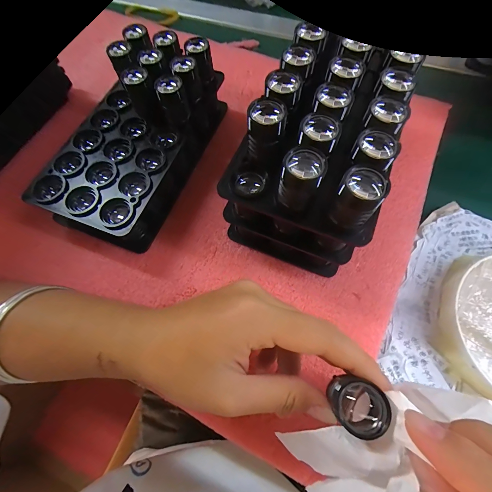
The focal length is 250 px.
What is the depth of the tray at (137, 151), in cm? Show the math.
Opposite edges: (201, 37), (88, 234)
Real span ≈ 20.6 cm
Apparent span = √((201 - 88)² + (234 - 37)²) = 227 px
Depth = focal length × real span / apparent span = 250 × 20.6 / 227 = 22.7 cm
